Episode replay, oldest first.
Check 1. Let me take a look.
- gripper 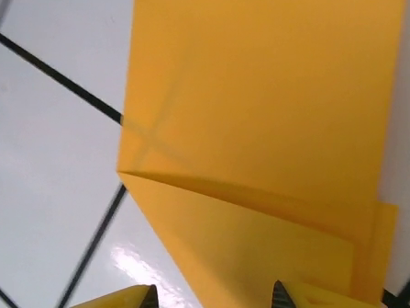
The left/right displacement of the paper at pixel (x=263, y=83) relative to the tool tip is 0.6 inches to the right.
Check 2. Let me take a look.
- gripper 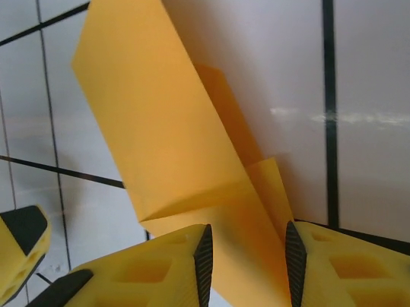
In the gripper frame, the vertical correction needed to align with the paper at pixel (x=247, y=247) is 0.5 inches down.
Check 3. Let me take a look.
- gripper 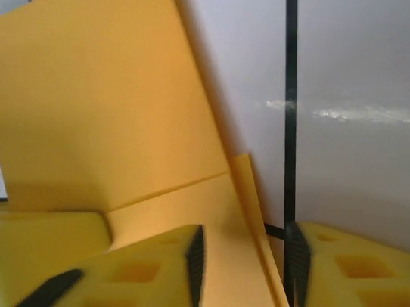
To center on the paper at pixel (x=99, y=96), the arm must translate left.
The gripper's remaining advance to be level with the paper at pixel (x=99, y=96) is 2.1 inches.
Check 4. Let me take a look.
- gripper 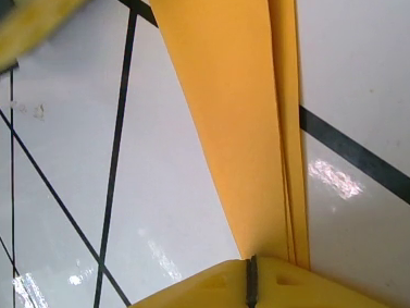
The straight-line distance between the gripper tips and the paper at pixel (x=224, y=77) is 1.8 inches.
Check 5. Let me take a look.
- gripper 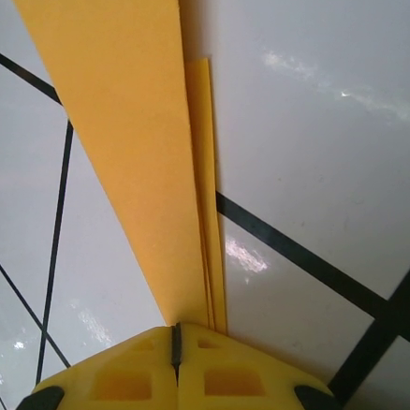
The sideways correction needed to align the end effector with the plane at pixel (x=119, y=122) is 0.6 inches to the left.
